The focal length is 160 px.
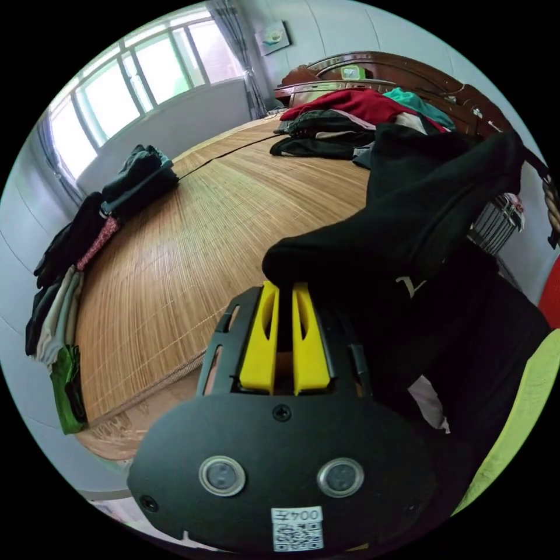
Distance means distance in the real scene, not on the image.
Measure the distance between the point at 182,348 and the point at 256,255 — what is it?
0.192 metres

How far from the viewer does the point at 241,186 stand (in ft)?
1.383

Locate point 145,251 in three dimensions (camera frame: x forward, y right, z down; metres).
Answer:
(0.381, -0.407, -0.104)

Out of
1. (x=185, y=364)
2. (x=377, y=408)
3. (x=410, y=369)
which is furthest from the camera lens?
(x=185, y=364)

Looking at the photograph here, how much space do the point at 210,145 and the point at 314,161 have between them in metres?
1.173

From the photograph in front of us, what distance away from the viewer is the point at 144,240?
419 millimetres

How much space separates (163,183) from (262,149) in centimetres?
49.2

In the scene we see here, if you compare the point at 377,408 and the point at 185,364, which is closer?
the point at 377,408

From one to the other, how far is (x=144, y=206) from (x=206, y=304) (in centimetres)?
77.6

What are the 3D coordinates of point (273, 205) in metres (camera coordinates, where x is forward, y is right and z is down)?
(0.337, -0.020, -0.178)

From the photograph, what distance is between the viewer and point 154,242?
15.19 inches

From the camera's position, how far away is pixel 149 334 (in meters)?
0.240

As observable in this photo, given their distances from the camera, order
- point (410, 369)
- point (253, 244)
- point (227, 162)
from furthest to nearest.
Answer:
point (227, 162) > point (253, 244) > point (410, 369)

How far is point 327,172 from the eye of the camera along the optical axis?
14.89 inches

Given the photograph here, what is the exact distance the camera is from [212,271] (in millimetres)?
277

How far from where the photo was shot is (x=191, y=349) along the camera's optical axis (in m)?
0.212

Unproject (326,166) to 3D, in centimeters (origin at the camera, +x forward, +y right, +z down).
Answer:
(40.1, 12.9, -35.3)

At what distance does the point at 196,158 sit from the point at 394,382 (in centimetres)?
135.9

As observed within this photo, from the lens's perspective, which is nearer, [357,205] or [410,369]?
[410,369]

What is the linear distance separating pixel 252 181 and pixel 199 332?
430 millimetres

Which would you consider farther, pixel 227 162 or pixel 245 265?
pixel 227 162

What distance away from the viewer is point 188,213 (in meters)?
0.417

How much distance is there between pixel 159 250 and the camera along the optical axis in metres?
0.359
